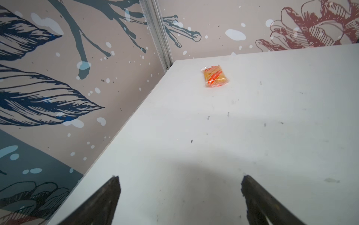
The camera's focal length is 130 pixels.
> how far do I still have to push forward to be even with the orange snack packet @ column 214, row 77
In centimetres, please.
26.1
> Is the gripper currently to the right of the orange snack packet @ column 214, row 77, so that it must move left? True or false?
false
